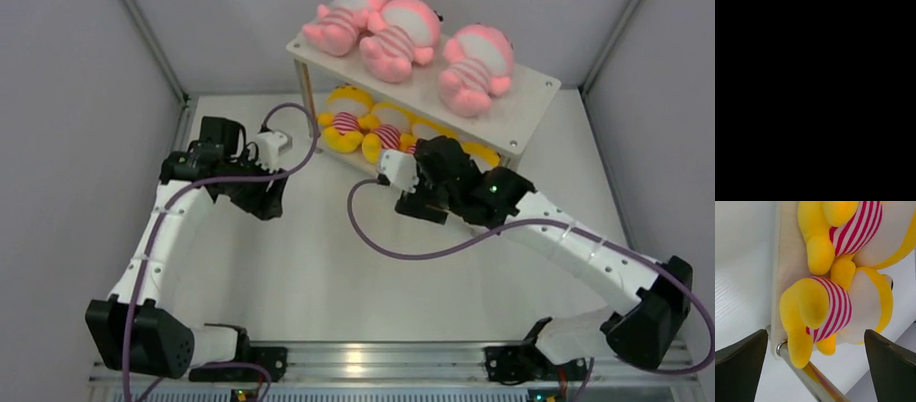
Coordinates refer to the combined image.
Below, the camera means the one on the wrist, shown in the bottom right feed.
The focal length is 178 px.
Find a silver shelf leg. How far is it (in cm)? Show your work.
Pixel: (815, 388)
Edge pixels: (810, 391), (824, 376)
Span in pixels = sqrt((824 - 810)**2 + (391 - 376)**2) = 21 px
Physical span ~ 2.2 cm
Depth = focal length * physical span / span in pixels = 178 * 2.2 / 21 = 18.6 cm
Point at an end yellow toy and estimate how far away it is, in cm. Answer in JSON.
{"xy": [824, 313], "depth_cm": 19.2}
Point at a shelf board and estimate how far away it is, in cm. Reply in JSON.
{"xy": [784, 252], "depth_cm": 21.9}
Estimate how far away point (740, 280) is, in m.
0.262
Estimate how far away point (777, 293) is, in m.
0.231
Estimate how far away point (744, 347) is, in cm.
10.2
